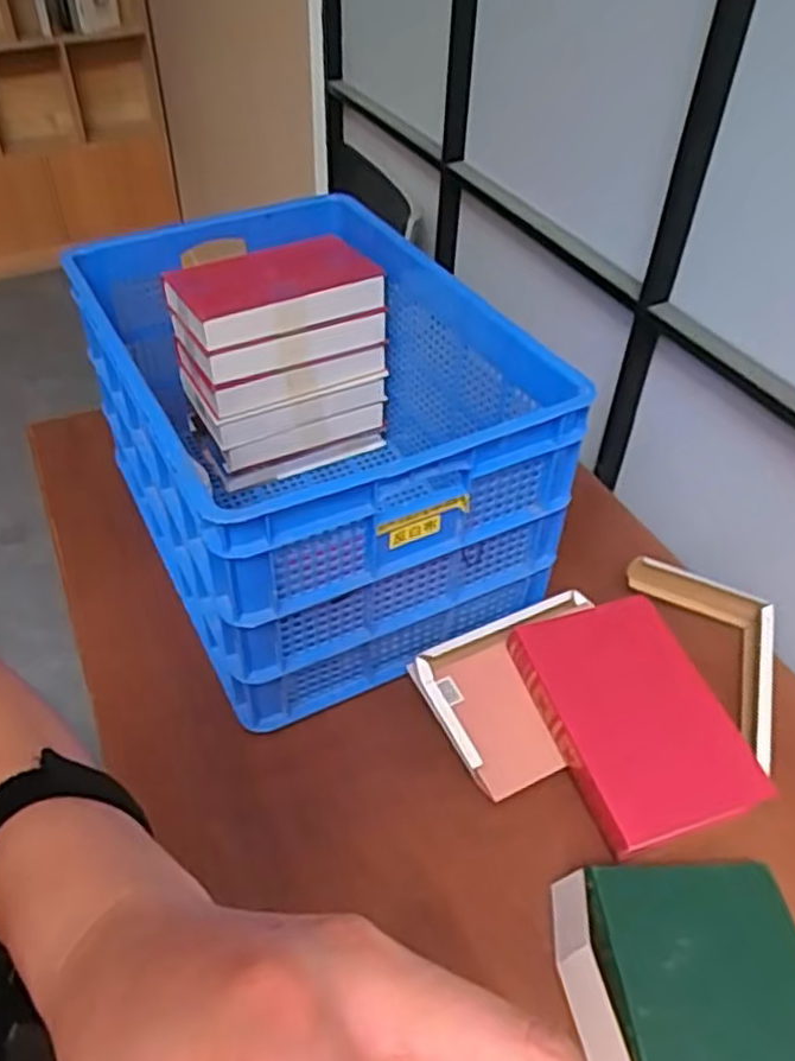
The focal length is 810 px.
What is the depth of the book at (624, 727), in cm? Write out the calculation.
Edges: (585, 609), (699, 829)
Real span ≈ 29.3 cm
Span in pixels = √((699 − 585)² + (829 − 609)²) = 248 px
Distance = focal length × real span / span in pixels = 810 × 29.3 / 248 = 95.7 cm
